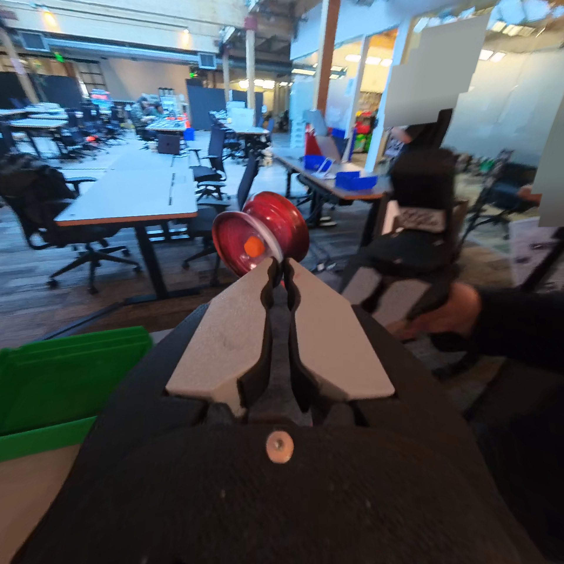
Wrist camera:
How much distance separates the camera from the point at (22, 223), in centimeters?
~158.3 centimeters
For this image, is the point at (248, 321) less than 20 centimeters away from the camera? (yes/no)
yes
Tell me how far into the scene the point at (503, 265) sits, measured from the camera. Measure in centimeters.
~262.1 centimeters
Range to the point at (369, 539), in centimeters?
~3.9 centimeters
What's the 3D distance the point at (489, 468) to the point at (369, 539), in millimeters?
~552 millimeters
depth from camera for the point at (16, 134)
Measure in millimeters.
~4914 millimeters
